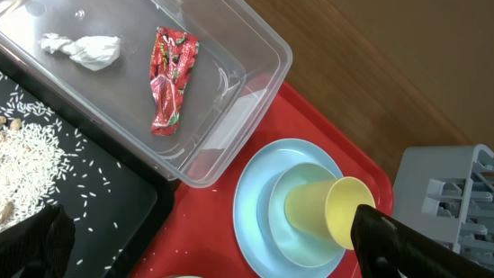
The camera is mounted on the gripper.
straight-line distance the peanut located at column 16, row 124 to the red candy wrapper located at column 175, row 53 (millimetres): 185
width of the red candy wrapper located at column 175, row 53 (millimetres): 42
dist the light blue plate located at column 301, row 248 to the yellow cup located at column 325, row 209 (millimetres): 95
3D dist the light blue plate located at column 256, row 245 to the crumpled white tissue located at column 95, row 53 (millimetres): 291
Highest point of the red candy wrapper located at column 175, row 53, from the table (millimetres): 33
